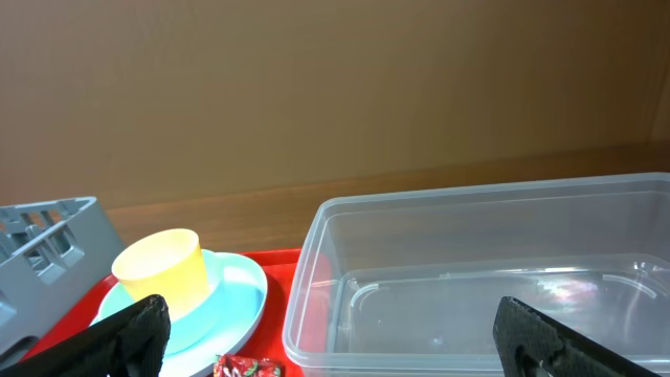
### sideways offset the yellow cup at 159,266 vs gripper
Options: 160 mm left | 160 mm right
160 mm left

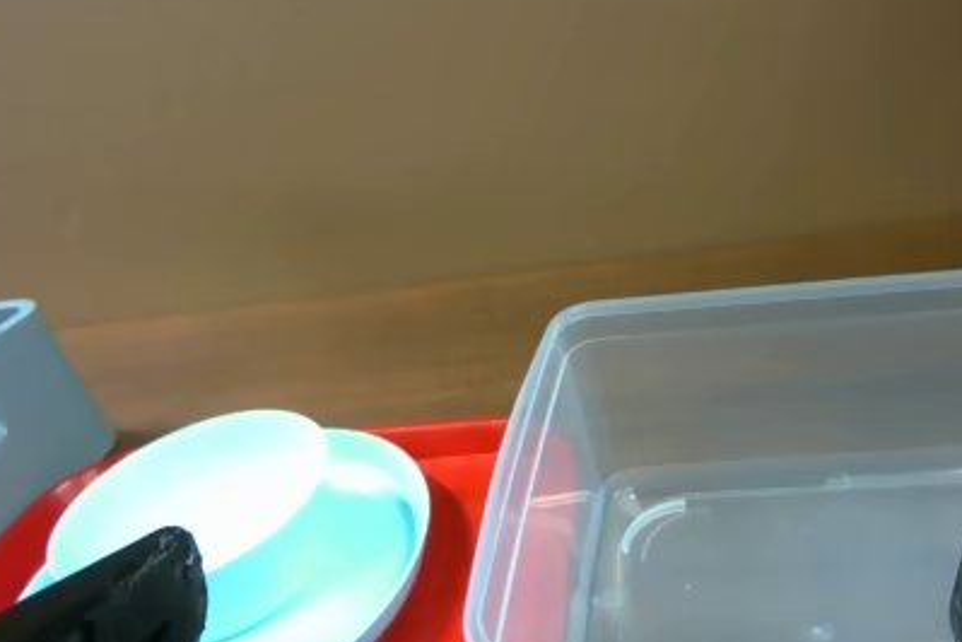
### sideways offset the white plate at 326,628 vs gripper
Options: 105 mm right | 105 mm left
105 mm left

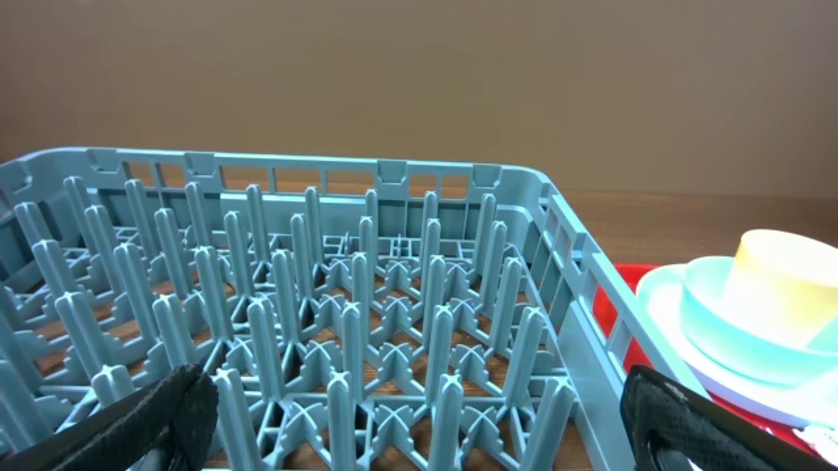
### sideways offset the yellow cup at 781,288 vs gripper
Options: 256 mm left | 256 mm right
256 mm right

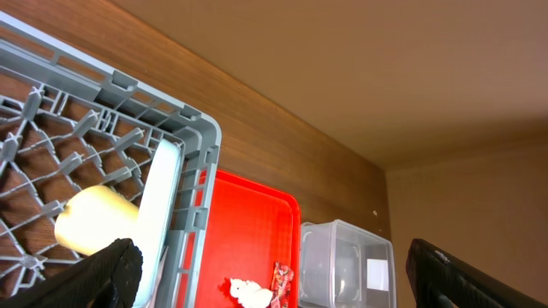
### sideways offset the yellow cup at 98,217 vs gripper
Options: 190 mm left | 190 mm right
190 mm left

